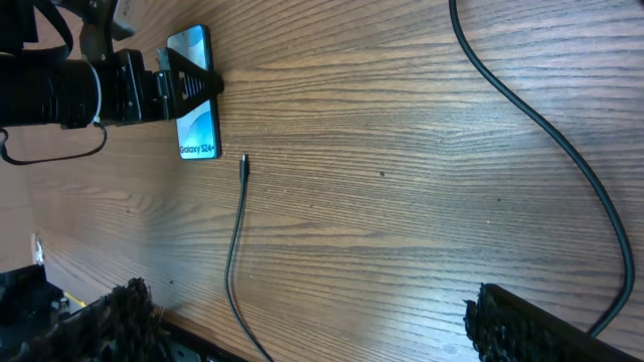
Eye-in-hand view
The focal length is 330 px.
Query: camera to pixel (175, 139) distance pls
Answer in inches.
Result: It's roughly 17.5in from the lens.
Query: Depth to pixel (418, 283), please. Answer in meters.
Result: Close to 0.283m.
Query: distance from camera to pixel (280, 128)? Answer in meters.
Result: Maybe 0.342m.
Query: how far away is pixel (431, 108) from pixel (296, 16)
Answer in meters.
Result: About 0.159m.
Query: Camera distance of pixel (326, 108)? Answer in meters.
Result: It's about 0.308m away.
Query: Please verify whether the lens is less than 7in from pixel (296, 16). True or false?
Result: False.
